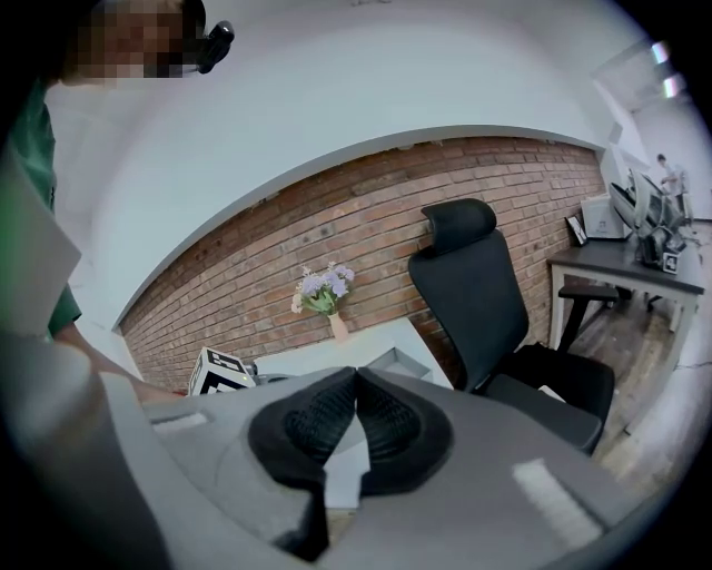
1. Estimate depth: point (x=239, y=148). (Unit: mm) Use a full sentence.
Point (x=239, y=148) is at a depth of 479 mm.
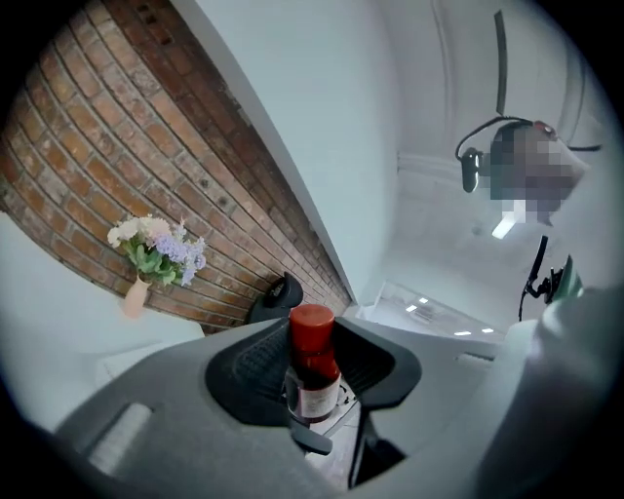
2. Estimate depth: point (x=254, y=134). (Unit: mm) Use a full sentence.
Point (x=254, y=134) is at a depth of 418 mm.
